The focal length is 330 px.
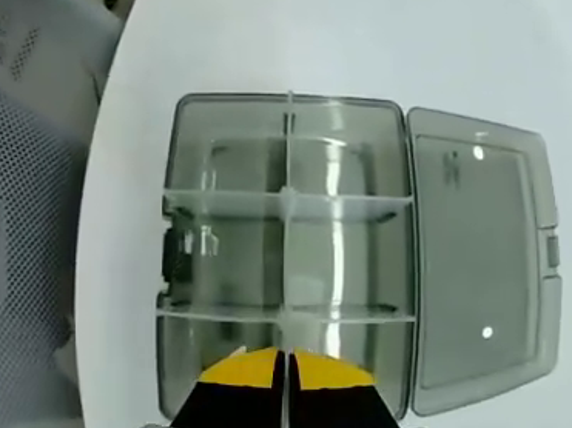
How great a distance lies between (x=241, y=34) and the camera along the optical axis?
214 mm

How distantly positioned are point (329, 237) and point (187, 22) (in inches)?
7.73

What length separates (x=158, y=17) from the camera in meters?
0.218

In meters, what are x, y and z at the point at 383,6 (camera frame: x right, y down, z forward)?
(0.081, -0.173, 0.224)

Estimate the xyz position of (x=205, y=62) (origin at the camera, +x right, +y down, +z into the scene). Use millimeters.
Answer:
(-57, -107, 209)

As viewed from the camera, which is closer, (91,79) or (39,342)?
(39,342)

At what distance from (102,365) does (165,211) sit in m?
0.118

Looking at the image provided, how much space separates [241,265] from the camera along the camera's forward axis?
18.2 cm

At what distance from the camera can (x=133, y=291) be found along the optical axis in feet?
0.582

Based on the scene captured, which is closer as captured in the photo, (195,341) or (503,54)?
(195,341)

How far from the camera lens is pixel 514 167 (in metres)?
0.170

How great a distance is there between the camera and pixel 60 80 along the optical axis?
0.192 meters

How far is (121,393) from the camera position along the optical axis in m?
0.164

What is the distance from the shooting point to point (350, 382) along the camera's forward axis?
82mm

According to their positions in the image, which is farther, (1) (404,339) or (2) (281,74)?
(2) (281,74)

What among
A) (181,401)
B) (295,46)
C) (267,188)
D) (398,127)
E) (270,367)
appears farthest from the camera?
(295,46)

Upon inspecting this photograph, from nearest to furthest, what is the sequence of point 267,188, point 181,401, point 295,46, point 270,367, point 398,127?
1. point 270,367
2. point 181,401
3. point 398,127
4. point 267,188
5. point 295,46

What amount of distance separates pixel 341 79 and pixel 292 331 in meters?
0.165

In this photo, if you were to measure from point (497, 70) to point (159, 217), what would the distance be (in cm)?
28.7

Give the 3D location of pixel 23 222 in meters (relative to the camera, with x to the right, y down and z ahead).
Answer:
(-0.181, 0.007, 0.172)

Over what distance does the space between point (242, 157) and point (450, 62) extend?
180 mm

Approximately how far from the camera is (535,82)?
0.709 ft

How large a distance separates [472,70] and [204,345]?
0.914 ft
